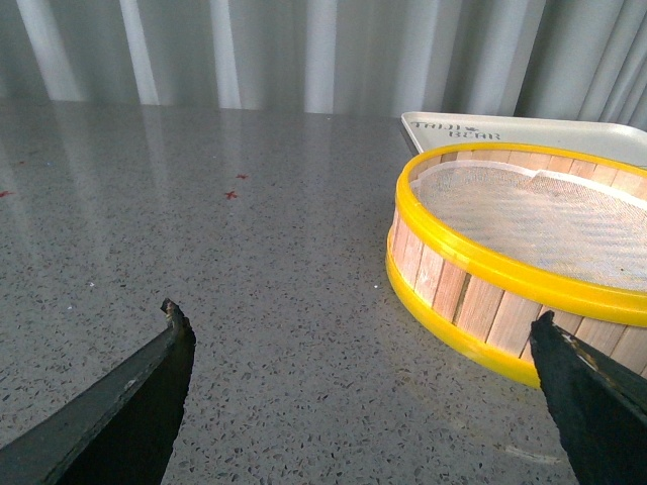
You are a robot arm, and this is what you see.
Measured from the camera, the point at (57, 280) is 0.27 m away.
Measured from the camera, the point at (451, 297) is 0.23 m away.
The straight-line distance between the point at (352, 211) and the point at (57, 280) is 0.24 m.
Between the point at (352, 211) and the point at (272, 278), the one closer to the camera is the point at (272, 278).
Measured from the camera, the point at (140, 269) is 0.29 m away.
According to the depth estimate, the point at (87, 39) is 0.65 m from the camera.
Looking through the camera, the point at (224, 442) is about 0.18 m away.
